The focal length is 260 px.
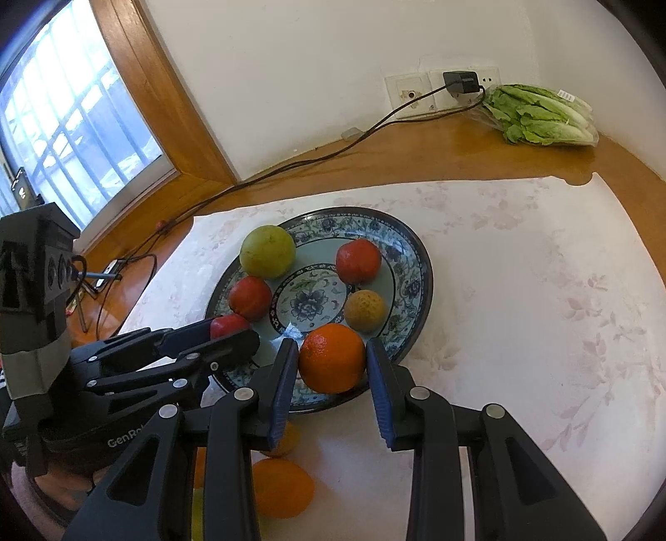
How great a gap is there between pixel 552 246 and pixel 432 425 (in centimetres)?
17.5

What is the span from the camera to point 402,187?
0.256 m

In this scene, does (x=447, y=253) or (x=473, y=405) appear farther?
(x=447, y=253)

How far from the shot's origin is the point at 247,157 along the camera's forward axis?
1.436ft

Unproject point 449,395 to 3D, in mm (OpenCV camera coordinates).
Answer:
(61, 62, 118)

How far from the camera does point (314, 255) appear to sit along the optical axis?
0.217 meters

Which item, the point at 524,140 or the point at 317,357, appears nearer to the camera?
the point at 317,357

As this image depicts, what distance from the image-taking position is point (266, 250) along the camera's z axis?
0.611 ft

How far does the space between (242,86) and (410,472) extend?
536 millimetres

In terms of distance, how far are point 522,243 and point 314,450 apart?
7.91 inches

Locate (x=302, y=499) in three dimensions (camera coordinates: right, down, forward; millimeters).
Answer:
(-15, 104, 89)

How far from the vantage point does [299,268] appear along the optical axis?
0.213 m

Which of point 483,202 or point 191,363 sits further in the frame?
point 483,202

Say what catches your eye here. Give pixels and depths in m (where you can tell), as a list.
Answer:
- orange (332, 358): 0.113 m
- window (63, 125)
- black cable (291, 167)
- wall socket (411, 102): 0.382 m

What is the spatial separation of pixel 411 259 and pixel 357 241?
0.038 meters

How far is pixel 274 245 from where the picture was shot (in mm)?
188

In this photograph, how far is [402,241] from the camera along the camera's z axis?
0.180m

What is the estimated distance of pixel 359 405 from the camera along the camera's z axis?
0.133 meters
